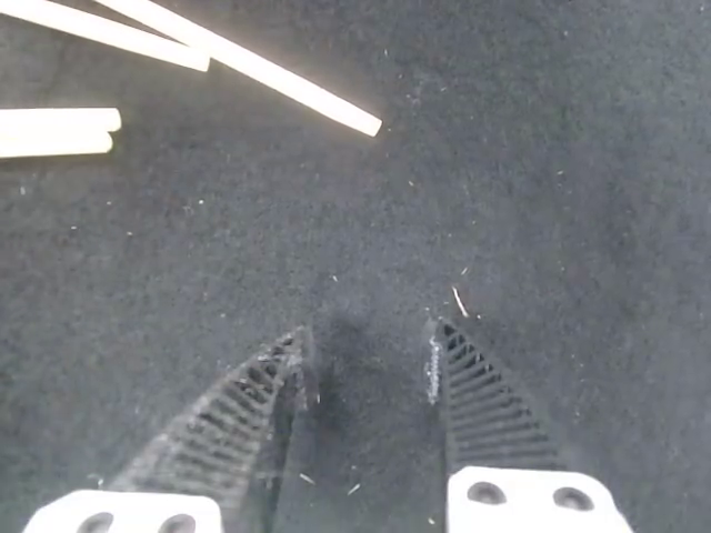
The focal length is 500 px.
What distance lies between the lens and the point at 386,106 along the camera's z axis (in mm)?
143

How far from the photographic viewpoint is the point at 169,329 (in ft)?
0.424

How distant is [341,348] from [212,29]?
0.305 feet

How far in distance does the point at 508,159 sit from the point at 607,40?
5.2 cm

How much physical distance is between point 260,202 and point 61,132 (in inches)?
2.04

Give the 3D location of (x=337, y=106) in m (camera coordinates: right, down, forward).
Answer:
(-0.003, -0.043, 0.141)

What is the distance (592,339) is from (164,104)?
136 millimetres

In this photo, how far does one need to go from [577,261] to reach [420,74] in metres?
0.071

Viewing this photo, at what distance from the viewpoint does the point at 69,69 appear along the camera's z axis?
0.427ft

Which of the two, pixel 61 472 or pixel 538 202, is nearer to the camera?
pixel 61 472

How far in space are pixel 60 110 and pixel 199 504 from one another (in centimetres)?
10.4

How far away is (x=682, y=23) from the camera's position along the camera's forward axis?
162mm

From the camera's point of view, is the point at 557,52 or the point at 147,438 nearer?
the point at 147,438

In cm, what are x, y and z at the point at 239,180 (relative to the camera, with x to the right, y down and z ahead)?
(-2.9, -2.1, 13.5)

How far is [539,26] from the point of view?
15.3 centimetres

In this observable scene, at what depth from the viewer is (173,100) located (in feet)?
0.439

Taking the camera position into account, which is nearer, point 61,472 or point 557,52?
point 61,472

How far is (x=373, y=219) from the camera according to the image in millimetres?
140

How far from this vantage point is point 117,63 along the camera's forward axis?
0.132 m

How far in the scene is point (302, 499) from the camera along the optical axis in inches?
5.18

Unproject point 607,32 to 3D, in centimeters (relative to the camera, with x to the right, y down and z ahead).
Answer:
(8.0, -7.0, 15.7)
